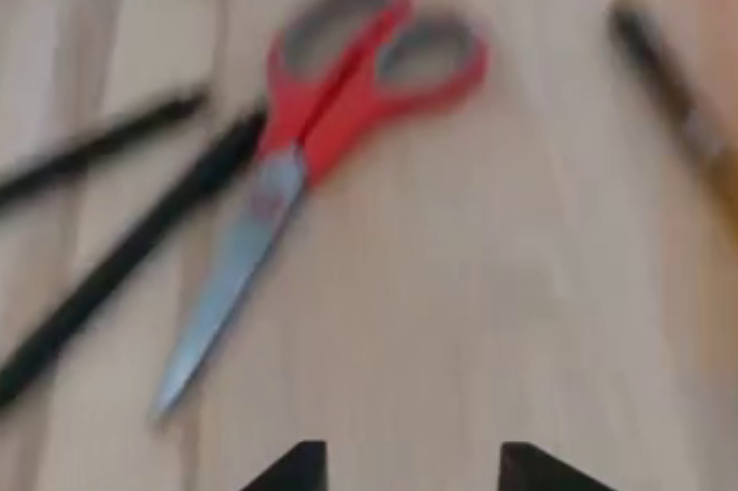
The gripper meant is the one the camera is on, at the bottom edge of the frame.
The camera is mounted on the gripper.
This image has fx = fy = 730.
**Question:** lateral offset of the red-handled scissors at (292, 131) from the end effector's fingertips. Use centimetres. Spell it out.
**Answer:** Three centimetres to the left.

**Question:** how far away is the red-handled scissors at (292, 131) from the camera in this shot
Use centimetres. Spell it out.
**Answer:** Twenty-five centimetres.

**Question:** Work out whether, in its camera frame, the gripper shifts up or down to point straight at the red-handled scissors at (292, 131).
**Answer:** Up.

